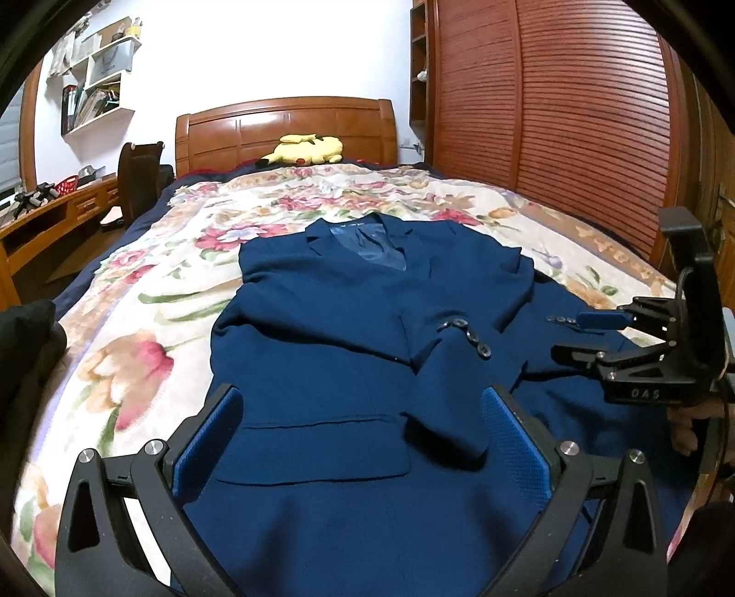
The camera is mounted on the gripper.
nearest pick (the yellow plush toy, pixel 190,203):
pixel 190,203
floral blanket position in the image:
152,322
